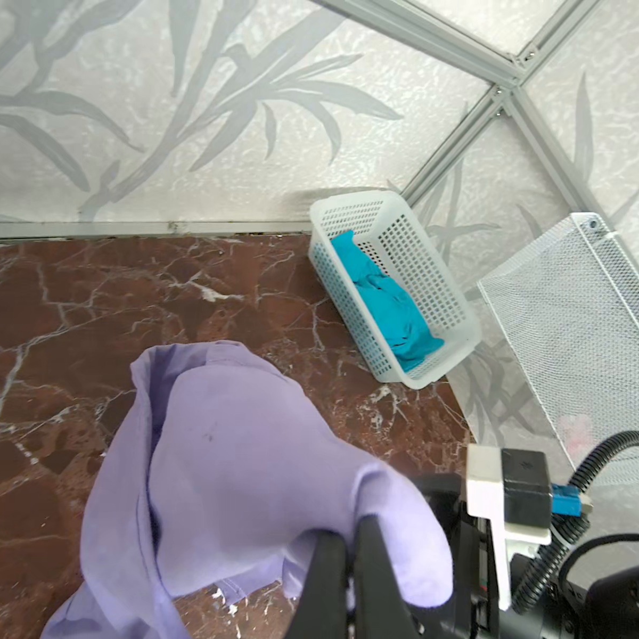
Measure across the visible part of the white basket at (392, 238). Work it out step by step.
Real size ~ 35.7 cm
Opposite edges: (341, 195), (441, 376)
Size in the image = sqrt((441 - 341)**2 + (376 - 195)**2) = 207 px
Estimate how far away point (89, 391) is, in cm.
43.2
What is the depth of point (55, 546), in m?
0.363
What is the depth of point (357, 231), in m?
0.771
